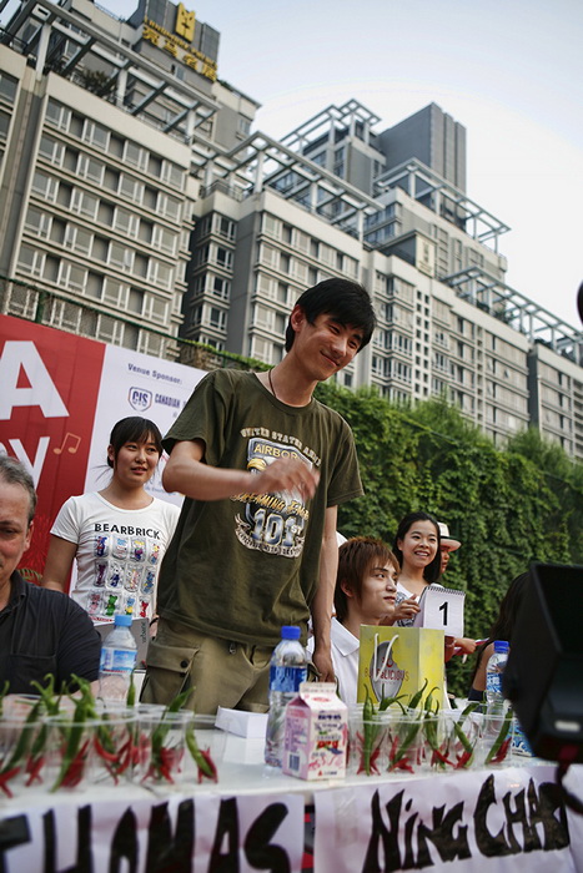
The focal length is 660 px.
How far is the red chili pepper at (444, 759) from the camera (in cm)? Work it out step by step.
Edge pixels: (431, 756), (457, 762)
True size ≈ 6.1 cm
Apparent size = √((457 − 431)² + (762 − 756)²) = 27 px
Depth = focal length × true size / apparent size = 660 × 6.1 / 27 = 149.1 cm
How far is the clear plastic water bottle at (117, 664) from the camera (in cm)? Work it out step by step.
Edge pixels: (123, 614), (113, 703)
True size ≈ 21.3 cm
Apparent size = √((123 − 113)² + (703 − 614)²) = 90 px
Depth = focal length × true size / apparent size = 660 × 21.3 / 90 = 156.2 cm
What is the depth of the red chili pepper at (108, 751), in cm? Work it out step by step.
Edge pixels: (96, 738), (115, 763)
True size ≈ 5.3 cm
Apparent size = √((115 − 96)² + (763 − 738)²) = 31 px
Depth = focal length × true size / apparent size = 660 × 5.3 / 31 = 112.8 cm
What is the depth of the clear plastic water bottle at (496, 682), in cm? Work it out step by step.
Edge pixels: (499, 640), (493, 714)
True size ≈ 26.3 cm
Apparent size = √((499 − 493)² + (714 − 640)²) = 74 px
Depth = focal length × true size / apparent size = 660 × 26.3 / 74 = 234.6 cm
